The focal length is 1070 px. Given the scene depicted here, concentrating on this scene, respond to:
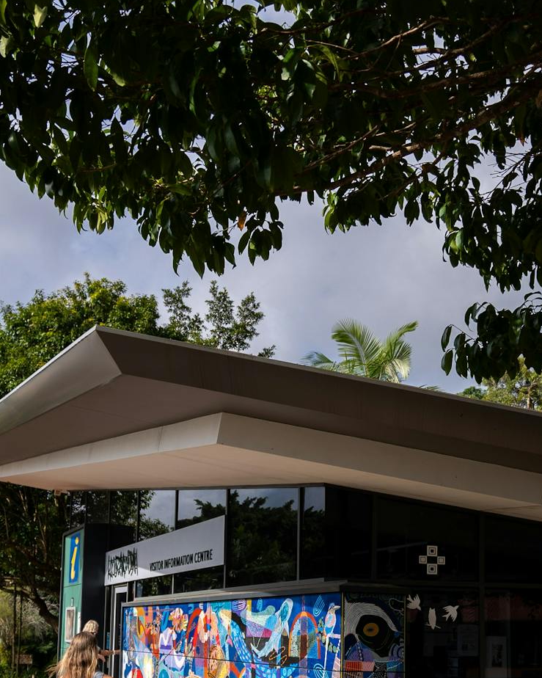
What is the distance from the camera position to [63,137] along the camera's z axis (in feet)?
20.0

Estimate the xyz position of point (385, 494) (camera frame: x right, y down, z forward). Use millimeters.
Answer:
(1140, 1556, 10698)

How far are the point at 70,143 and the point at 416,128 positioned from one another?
2.90 m

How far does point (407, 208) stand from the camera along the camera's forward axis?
29.7 feet

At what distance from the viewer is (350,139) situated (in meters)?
6.87

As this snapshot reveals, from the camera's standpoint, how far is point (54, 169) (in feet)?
21.8

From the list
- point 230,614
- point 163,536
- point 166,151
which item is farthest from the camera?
point 163,536

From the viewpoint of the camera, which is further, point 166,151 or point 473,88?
point 473,88

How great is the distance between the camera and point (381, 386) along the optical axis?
818 centimetres

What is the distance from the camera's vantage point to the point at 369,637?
9821 millimetres

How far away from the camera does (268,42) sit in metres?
6.61

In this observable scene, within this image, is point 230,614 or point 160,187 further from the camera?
point 230,614

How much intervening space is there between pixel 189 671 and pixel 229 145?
31.9 ft

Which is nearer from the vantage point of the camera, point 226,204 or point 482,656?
point 226,204

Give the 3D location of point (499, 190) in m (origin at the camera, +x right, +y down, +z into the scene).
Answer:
(1.87, -1.22, 8.98)

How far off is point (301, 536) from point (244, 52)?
6124 millimetres

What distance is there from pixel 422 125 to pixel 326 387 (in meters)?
2.03

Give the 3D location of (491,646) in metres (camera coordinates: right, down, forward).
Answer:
(2.18, 3.04, 10.56)

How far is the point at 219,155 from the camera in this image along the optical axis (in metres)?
5.61

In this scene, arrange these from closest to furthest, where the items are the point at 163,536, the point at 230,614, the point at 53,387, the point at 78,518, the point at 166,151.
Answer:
1. the point at 166,151
2. the point at 53,387
3. the point at 230,614
4. the point at 163,536
5. the point at 78,518

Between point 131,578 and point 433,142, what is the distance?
39.2ft

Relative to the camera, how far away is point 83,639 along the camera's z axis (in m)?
7.70

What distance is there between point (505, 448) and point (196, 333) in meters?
23.8
